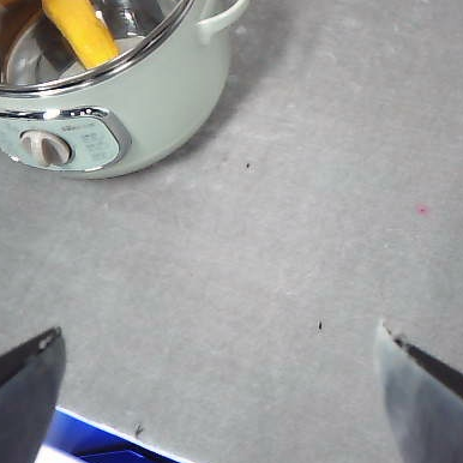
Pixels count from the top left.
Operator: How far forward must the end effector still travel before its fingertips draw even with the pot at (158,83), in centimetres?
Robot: Estimated 33.4 cm.
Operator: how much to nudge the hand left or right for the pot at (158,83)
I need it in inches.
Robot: From here, 2.2 in to the left.
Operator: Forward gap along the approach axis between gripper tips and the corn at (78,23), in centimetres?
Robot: It's 41.2 cm.
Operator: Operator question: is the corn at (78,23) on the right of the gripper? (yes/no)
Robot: No
